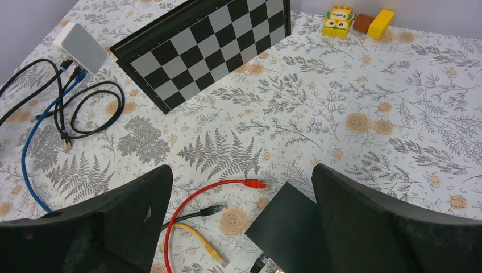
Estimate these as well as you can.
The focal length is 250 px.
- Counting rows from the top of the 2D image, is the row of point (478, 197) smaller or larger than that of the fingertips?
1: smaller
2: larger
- 2
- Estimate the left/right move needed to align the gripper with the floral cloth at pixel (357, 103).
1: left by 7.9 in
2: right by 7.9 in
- 2
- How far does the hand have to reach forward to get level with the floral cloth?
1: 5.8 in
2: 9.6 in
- 2
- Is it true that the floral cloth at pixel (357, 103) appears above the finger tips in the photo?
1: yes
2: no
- 1
